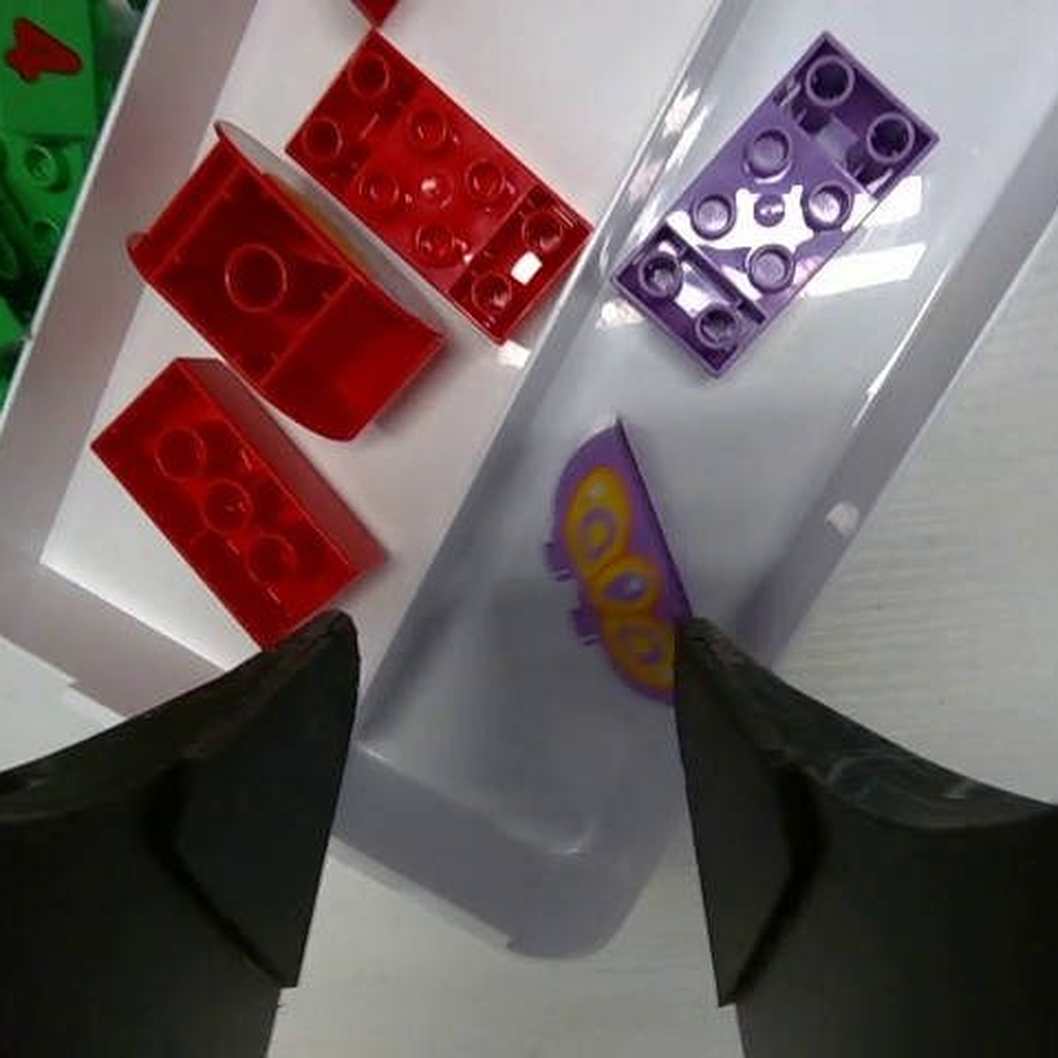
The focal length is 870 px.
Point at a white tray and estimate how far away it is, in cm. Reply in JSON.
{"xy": [512, 787], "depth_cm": 23.0}
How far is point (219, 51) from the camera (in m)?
0.195
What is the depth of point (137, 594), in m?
0.232
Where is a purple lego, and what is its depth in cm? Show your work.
Location: (832, 142)
Edge pixels: (662, 326), (882, 86)
Size in the image = √((882 - 662)² + (326 - 86)²) = 326 px
Real size ≈ 6.3 cm
Distance = focal length × real size / size in the image = 870 × 6.3 / 326 = 16.8 cm
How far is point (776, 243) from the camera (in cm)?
17.7
